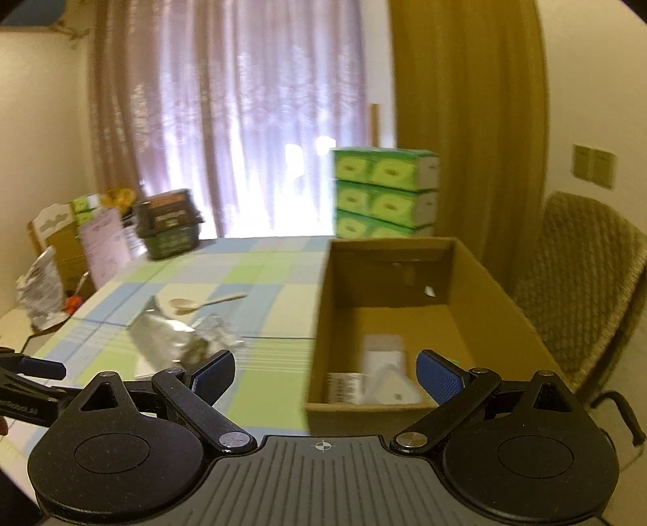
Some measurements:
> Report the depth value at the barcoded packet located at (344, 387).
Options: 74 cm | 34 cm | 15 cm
34 cm
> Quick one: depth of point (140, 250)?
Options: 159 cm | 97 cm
159 cm
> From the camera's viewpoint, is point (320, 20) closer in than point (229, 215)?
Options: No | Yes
Yes
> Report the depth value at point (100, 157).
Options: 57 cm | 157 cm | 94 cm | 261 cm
157 cm
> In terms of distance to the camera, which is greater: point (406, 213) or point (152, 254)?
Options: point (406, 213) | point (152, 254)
point (152, 254)
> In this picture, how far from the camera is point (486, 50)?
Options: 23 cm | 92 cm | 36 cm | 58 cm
58 cm
